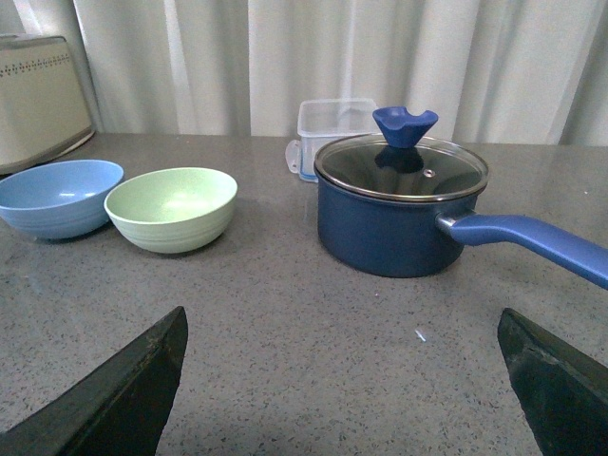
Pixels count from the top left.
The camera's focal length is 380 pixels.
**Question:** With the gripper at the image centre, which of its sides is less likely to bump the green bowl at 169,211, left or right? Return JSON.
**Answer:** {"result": "right"}

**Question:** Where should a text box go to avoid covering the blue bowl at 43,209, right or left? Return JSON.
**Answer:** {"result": "right"}

